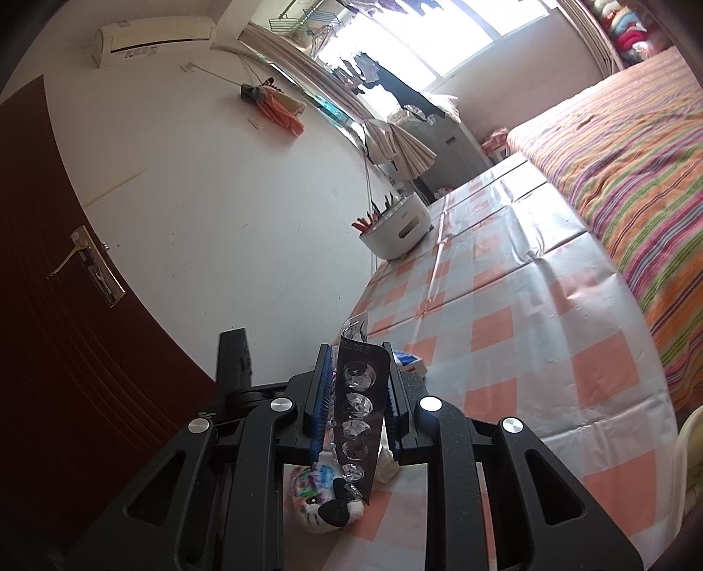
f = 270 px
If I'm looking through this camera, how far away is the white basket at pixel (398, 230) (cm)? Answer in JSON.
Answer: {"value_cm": 71}
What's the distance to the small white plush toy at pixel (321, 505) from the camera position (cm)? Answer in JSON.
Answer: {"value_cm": 18}
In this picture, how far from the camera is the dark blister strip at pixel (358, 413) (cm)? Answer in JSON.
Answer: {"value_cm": 10}
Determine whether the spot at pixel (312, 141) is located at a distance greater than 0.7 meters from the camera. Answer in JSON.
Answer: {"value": true}
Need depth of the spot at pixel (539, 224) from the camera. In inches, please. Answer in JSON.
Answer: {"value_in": 14}
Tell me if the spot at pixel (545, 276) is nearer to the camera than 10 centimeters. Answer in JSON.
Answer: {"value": false}
